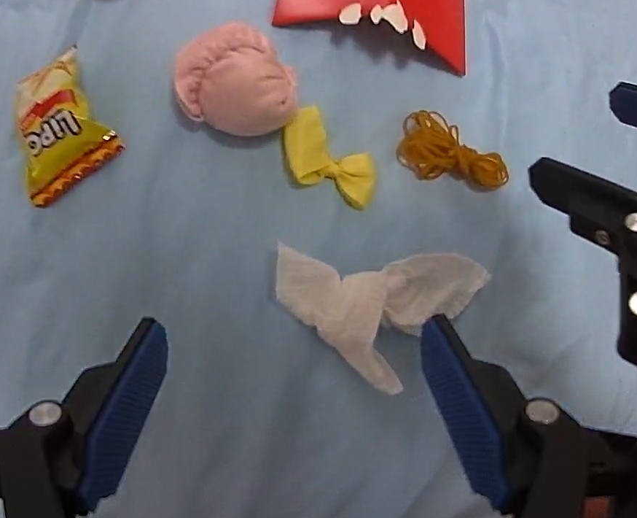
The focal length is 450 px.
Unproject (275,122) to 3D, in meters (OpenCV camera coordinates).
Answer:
(-0.023, -0.073, 0.232)

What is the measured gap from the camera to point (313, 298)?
0.789ft

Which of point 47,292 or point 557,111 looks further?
point 557,111

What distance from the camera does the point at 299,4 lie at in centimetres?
26.0

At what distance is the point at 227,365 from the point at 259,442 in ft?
0.160

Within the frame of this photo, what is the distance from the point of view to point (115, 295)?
230mm

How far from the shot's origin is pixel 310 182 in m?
0.253

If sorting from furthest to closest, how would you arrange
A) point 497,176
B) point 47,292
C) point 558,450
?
point 497,176
point 47,292
point 558,450

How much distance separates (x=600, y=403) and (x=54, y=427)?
369 mm

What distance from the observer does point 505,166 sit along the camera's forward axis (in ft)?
0.884

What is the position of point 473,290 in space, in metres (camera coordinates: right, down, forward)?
(0.096, 0.020, 0.265)

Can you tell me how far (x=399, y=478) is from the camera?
251mm

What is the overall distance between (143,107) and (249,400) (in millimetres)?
183

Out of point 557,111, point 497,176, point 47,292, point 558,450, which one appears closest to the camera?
point 558,450

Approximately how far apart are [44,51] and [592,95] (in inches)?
17.12

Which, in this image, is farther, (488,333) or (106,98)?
(488,333)

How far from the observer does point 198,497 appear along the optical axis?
22.7cm

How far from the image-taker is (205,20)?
0.258m

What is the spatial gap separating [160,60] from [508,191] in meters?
0.247

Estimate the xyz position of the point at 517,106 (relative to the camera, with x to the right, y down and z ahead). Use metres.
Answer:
(0.150, -0.110, 0.296)

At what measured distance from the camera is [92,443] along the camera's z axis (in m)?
0.073

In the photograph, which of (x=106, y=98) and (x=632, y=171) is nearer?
(x=106, y=98)

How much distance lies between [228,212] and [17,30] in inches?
8.26
